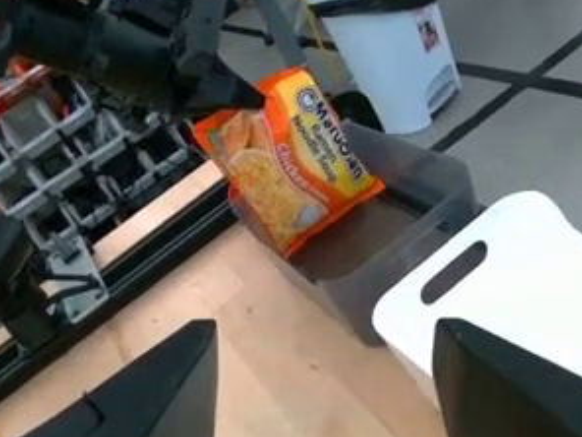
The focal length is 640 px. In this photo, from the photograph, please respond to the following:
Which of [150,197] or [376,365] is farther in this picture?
[150,197]

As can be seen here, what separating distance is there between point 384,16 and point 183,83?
175.1cm

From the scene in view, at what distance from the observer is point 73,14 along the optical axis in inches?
17.71

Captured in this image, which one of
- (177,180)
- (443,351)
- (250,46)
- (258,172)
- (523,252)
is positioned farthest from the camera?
(250,46)

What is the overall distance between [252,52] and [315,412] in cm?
353.5

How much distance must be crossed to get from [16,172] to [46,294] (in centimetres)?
161.8

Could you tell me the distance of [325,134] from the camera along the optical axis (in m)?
0.567

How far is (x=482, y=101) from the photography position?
7.585 ft

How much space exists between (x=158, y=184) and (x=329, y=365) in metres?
1.926

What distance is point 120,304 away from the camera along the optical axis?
689 millimetres

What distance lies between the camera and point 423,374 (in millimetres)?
350

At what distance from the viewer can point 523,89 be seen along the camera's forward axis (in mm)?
2260

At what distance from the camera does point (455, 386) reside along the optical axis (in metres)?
0.097

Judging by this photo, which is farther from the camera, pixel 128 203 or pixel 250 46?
pixel 250 46

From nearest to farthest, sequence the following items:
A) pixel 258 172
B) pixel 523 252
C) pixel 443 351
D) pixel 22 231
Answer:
pixel 443 351
pixel 523 252
pixel 258 172
pixel 22 231

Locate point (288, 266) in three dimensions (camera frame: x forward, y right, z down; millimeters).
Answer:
(536, -4, 41)

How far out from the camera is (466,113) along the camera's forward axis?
7.559 ft

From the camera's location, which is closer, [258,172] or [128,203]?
[258,172]

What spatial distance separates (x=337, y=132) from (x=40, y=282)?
0.365m

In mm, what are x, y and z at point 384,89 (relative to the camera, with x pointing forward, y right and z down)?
(2293, 327, -457)

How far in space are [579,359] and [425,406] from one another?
114mm

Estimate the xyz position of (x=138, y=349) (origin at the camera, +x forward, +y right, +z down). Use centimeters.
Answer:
(61.9, -15.1, 12.9)

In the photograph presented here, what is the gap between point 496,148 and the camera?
6.786ft
